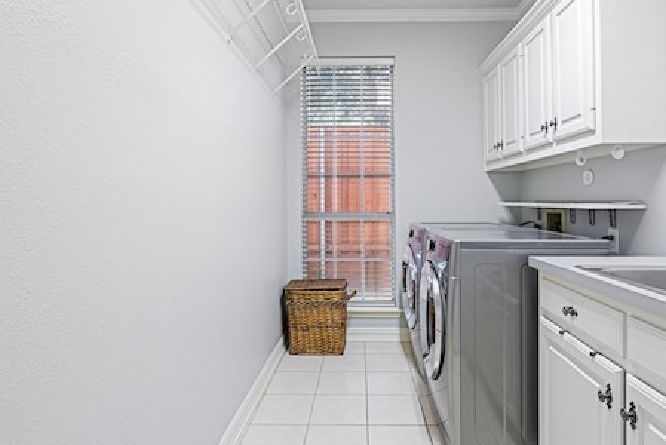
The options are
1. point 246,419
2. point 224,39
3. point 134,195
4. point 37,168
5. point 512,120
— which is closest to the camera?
point 37,168

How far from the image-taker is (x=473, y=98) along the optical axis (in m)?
3.55

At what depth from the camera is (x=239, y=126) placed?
89.2 inches

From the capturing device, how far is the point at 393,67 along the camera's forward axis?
3.59 metres

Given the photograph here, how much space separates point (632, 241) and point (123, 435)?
2.13 meters

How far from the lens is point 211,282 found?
184 cm

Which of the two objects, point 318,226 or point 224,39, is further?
point 318,226

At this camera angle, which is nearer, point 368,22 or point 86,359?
point 86,359

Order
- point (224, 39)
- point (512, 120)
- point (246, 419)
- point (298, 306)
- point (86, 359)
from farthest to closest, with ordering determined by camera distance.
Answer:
point (298, 306), point (512, 120), point (246, 419), point (224, 39), point (86, 359)

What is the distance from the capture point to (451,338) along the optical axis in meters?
1.98

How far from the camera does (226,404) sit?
2077 mm

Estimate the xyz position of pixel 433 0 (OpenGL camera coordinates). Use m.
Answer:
(0.76, 1.66, -3.29)

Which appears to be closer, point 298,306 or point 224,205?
point 224,205

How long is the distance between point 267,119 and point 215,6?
1164mm

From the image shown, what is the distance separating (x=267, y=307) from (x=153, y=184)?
1.83m

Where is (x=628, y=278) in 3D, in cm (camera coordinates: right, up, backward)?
(97, -18, -148)

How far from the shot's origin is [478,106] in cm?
356

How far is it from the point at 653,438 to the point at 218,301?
59.9 inches

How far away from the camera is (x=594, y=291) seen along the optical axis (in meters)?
1.34

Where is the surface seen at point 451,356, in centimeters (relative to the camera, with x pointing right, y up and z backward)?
(52, -58, -199)

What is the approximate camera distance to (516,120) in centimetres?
271

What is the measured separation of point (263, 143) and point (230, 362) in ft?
4.38

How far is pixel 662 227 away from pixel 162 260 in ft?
6.33
